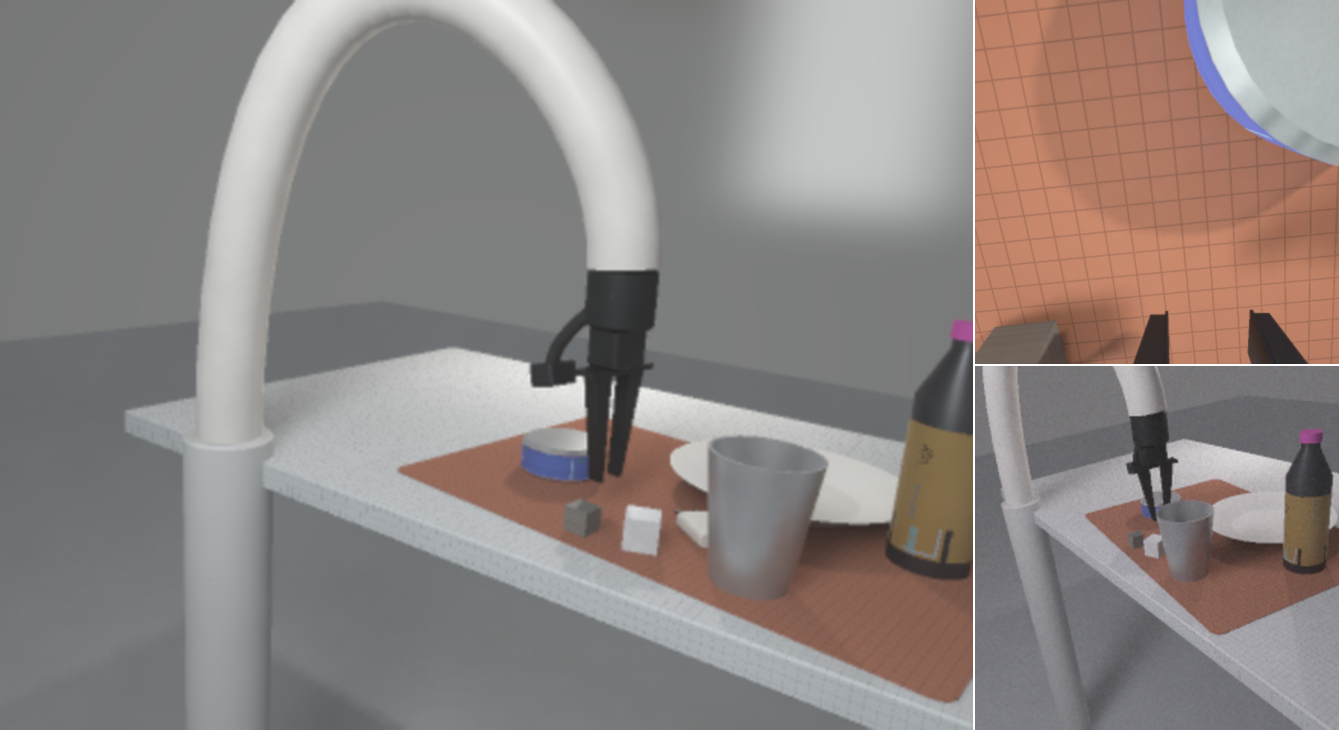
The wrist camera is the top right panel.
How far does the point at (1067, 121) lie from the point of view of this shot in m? 0.100 m
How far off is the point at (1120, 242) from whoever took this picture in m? 0.110 m
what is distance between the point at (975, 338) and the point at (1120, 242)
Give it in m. 0.069 m
